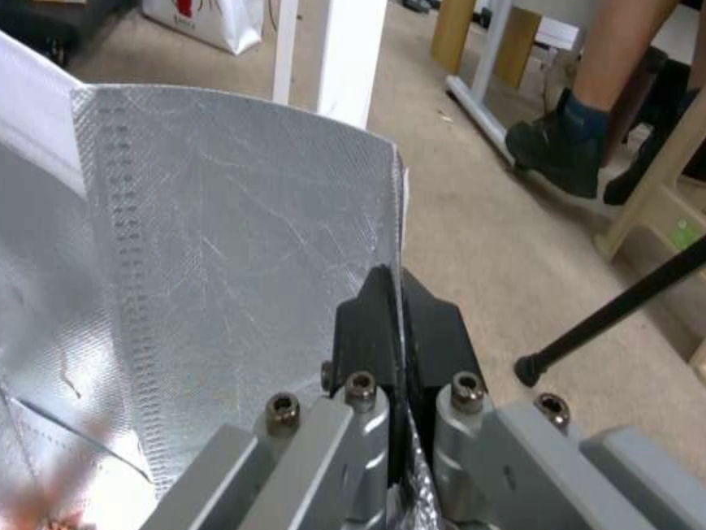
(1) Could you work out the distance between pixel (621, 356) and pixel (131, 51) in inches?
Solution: 45.4
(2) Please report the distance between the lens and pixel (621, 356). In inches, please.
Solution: 23.9
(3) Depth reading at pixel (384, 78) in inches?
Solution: 54.0
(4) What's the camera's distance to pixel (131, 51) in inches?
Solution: 38.9
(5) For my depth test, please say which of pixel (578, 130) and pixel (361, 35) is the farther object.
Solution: pixel (578, 130)
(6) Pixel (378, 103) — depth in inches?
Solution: 46.1
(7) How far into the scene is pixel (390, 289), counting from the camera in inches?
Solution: 4.9
